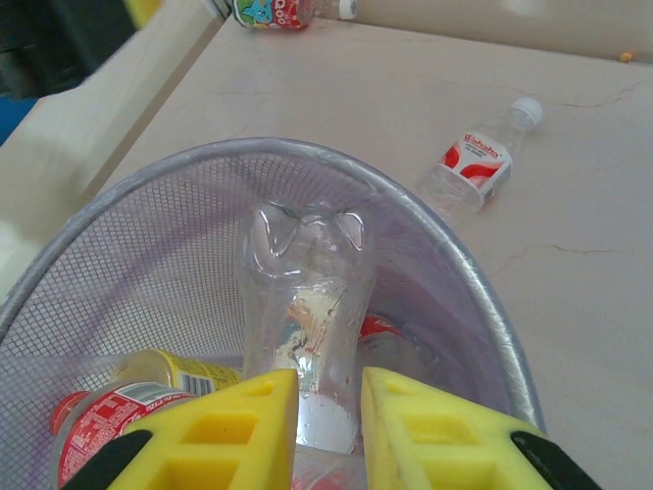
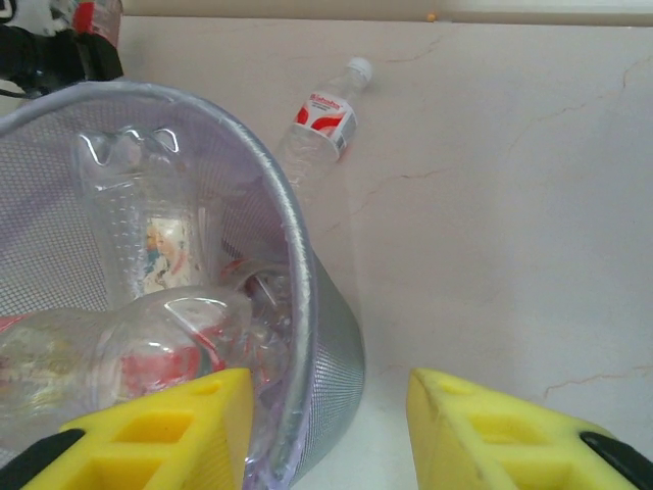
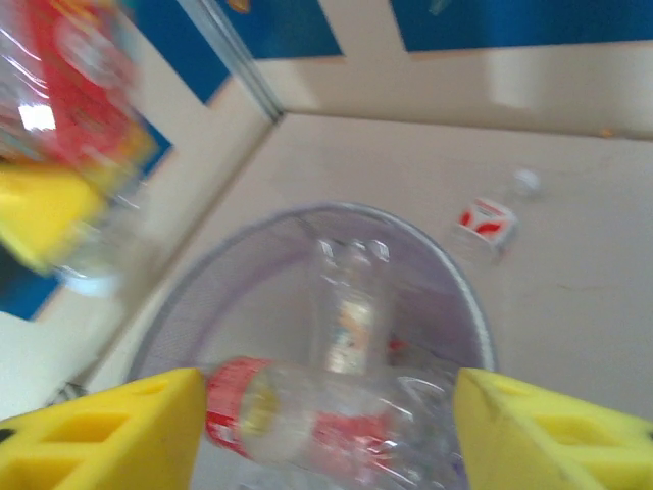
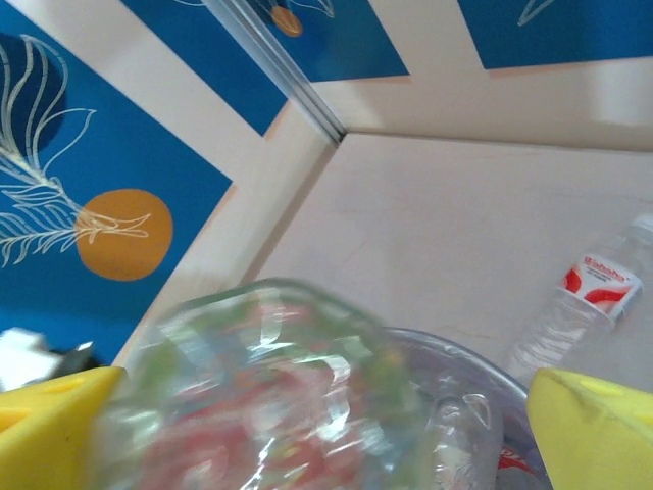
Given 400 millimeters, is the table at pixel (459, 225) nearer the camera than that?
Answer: No.
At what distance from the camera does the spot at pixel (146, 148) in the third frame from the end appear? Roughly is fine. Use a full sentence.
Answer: The distance between the lens and the spot at pixel (146, 148) in the third frame from the end is 218 millimeters.
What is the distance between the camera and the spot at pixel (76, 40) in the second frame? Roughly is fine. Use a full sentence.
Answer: The z-distance from the camera to the spot at pixel (76, 40) in the second frame is 479 millimeters.
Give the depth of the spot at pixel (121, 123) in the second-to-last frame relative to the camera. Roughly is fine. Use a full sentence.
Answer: The camera's distance to the spot at pixel (121, 123) in the second-to-last frame comes out to 166 millimeters.
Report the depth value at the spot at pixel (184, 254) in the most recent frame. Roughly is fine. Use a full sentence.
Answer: The spot at pixel (184, 254) in the most recent frame sits 757 millimeters from the camera.
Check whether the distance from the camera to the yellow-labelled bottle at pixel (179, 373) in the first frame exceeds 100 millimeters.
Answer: Yes.
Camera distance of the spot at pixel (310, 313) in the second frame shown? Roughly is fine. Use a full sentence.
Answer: The estimated depth of the spot at pixel (310, 313) in the second frame shown from the camera is 150 millimeters.
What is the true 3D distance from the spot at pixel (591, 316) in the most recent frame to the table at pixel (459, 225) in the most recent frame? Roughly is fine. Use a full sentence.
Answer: The real-world distance between the spot at pixel (591, 316) in the most recent frame and the table at pixel (459, 225) in the most recent frame is approximately 233 millimeters.
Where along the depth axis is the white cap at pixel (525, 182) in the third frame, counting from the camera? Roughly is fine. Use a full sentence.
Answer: The white cap at pixel (525, 182) in the third frame lies at roughly 508 millimeters from the camera.
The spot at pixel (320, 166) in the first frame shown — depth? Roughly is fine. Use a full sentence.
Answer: The z-distance from the camera to the spot at pixel (320, 166) in the first frame shown is 191 millimeters.
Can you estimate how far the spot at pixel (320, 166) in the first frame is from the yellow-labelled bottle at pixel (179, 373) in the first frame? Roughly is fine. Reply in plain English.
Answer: Straight-line distance, the yellow-labelled bottle at pixel (179, 373) in the first frame to the spot at pixel (320, 166) in the first frame: 151 millimeters.
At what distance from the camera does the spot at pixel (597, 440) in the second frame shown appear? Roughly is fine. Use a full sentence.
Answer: From where the picture was taken, the spot at pixel (597, 440) in the second frame shown is about 61 millimeters away.
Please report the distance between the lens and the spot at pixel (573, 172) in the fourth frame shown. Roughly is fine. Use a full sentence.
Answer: The distance between the lens and the spot at pixel (573, 172) in the fourth frame shown is 525 millimeters.
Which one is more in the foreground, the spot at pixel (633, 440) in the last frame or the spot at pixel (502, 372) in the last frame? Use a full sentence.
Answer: Of the spot at pixel (502, 372) in the last frame and the spot at pixel (633, 440) in the last frame, the one nearer the lens is the spot at pixel (633, 440) in the last frame.
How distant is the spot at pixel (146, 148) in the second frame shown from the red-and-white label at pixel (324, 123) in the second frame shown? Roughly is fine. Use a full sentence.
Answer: The distance of the red-and-white label at pixel (324, 123) in the second frame shown from the spot at pixel (146, 148) in the second frame shown is about 256 millimeters.
